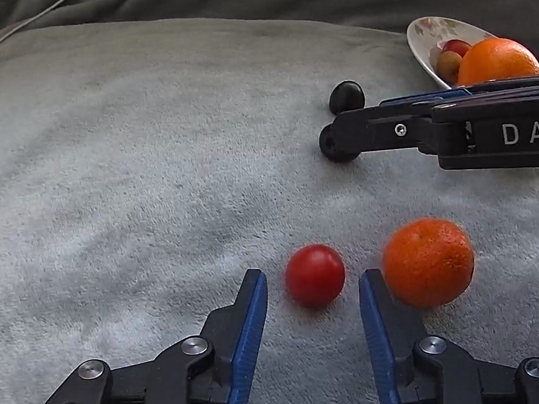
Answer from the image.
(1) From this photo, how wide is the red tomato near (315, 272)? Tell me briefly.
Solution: Edge to edge, the red tomato near (315, 272) spans 24 millimetres.
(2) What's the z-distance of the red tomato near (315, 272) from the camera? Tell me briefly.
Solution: The red tomato near (315, 272) sits 132 millimetres from the camera.
